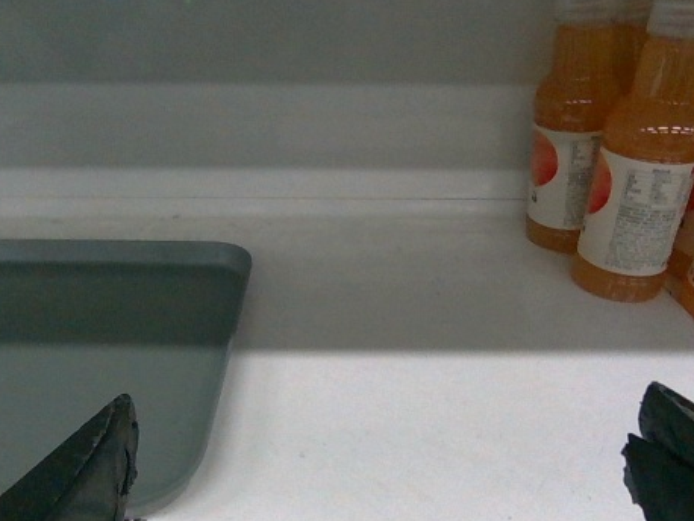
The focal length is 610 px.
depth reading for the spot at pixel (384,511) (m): 0.28
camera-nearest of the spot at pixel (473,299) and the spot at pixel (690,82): spot at pixel (690,82)
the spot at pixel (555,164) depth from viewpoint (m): 0.47
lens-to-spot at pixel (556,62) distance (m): 0.46
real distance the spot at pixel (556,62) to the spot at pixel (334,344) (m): 0.27
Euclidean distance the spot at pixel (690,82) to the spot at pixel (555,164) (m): 0.11
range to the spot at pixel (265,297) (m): 0.44
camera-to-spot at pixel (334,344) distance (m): 0.39
